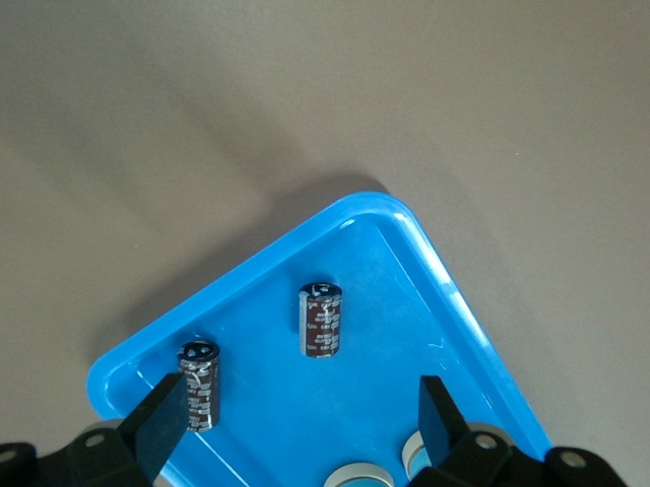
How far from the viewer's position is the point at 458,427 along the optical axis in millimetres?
115

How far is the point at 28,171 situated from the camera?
258 millimetres

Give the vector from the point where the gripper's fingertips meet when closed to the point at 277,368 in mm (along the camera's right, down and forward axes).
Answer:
(-29, 33, 144)

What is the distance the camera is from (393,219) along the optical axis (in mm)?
246

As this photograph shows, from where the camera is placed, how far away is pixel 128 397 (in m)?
0.290

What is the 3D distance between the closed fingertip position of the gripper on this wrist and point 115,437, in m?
0.076

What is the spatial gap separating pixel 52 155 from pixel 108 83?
61mm

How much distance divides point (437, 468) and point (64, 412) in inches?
13.26

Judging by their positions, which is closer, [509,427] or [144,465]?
[144,465]

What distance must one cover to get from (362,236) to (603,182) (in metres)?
0.177

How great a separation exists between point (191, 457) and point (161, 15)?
1.046ft

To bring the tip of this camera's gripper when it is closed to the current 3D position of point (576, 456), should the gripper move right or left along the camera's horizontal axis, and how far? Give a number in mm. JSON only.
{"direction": "right", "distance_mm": 71}

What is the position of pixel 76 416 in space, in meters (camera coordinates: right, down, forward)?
(-0.203, 0.136, 0.315)

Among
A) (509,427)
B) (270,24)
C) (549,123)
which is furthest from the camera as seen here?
(509,427)

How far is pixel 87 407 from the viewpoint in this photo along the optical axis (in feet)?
1.026

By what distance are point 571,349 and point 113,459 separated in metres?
0.337

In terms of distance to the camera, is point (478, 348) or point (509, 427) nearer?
point (478, 348)

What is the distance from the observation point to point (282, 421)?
322 millimetres

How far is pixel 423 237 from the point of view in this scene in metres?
0.250

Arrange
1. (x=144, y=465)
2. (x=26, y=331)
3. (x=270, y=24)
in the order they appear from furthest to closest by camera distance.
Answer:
(x=26, y=331) > (x=270, y=24) > (x=144, y=465)

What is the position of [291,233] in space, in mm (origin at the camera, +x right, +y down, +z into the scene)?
(-23, -9, 246)

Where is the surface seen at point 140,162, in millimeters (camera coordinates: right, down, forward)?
(-125, -57, 260)

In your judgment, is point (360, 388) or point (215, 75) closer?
point (215, 75)

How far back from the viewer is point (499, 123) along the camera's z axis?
264 millimetres

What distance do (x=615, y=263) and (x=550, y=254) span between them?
5.4 cm

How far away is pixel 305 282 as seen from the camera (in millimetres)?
289

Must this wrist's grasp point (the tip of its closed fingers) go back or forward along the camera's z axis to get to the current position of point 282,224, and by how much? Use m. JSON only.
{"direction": "forward", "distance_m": 0.113}
